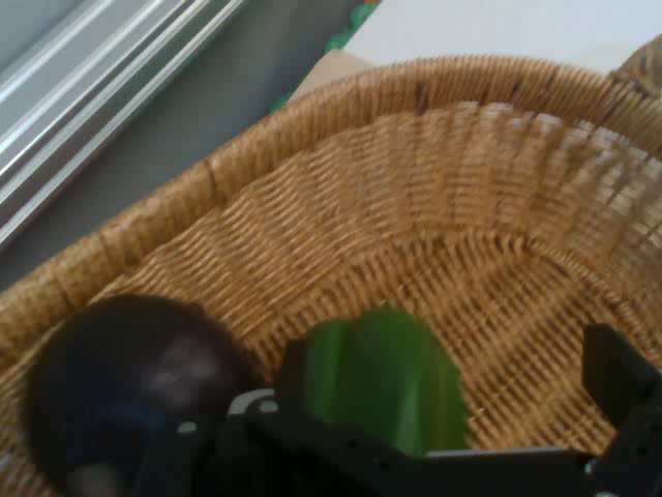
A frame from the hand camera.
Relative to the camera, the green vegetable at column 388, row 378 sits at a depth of 20.7 cm.
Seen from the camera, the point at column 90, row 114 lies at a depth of 33.2 cm.
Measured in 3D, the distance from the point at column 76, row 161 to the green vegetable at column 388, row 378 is 22.1 cm.
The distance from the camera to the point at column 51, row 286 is 19.8 cm.
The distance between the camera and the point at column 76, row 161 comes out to 33.6 cm.
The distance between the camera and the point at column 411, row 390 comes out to 20.2 cm.
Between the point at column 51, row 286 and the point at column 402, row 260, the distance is 14.8 cm.
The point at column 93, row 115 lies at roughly 33.3 cm from the camera.
